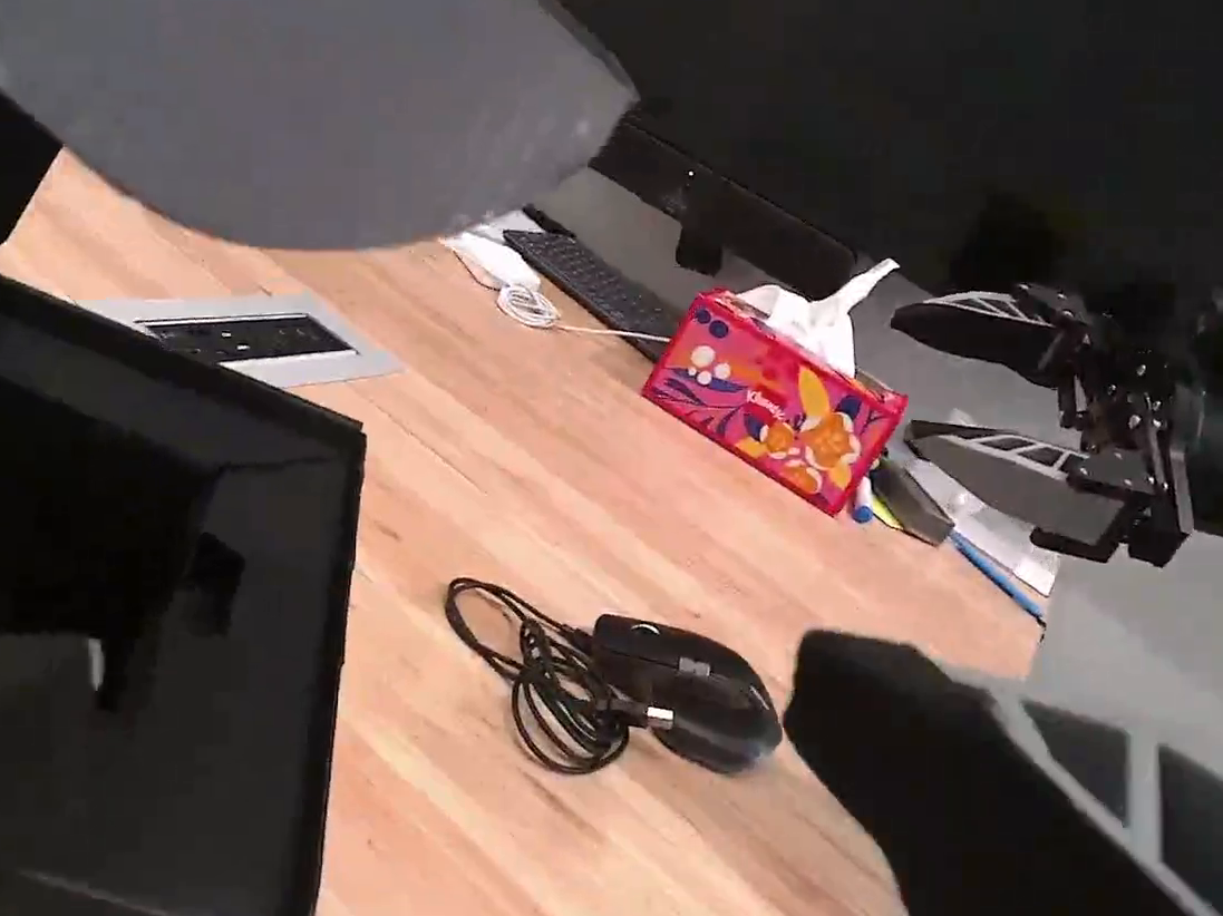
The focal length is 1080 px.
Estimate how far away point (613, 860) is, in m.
0.480
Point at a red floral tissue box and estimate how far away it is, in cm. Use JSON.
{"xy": [735, 382], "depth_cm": 106.7}
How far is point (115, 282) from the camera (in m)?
0.785
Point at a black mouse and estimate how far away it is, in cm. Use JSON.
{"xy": [676, 682], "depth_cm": 57.8}
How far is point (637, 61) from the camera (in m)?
1.414
